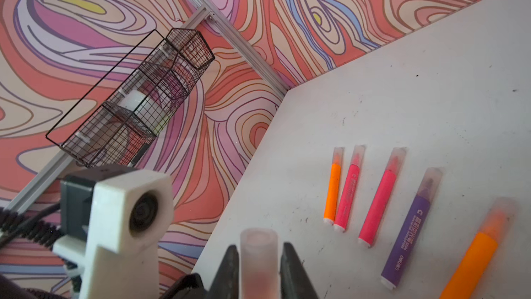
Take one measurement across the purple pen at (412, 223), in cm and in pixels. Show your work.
Actual size: about 14.1 cm
Edge pixels: (386, 286), (437, 167)
Apparent size = sqrt((437 - 386)^2 + (286 - 167)^2) = 129 px
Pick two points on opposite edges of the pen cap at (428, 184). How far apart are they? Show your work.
Actual size: about 3.9 cm
Edge pixels: (424, 197), (436, 167)
Apparent size = sqrt((436 - 424)^2 + (197 - 167)^2) = 32 px
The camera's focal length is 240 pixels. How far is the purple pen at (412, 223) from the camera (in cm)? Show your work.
Depth = focal length * actual size / apparent size = 240 * 14.1 / 129 = 26.2 cm
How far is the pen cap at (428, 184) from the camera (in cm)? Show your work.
Depth = focal length * actual size / apparent size = 240 * 3.9 / 32 = 29.2 cm
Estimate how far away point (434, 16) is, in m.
0.501
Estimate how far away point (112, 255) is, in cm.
11.6
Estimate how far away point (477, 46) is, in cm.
36.3
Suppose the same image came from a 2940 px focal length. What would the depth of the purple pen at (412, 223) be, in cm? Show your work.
Depth = focal length * actual size / apparent size = 2940 * 14.1 / 129 = 321.3 cm
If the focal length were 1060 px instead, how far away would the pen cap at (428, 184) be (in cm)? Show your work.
Depth = focal length * actual size / apparent size = 1060 * 3.9 / 32 = 129.2 cm
